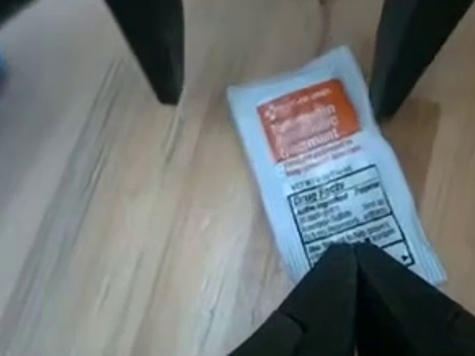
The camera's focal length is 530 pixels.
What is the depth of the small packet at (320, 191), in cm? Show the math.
True size ~ 3.2 cm
Endpoints: (266, 213), (397, 161)
Size in pixels = sqrt((397 - 266)**2 + (213 - 161)**2) = 141 px
Depth = focal length * true size / size in pixels = 530 * 3.2 / 141 = 12.0 cm
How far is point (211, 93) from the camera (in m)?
0.13
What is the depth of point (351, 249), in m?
0.10
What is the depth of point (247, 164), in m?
0.12
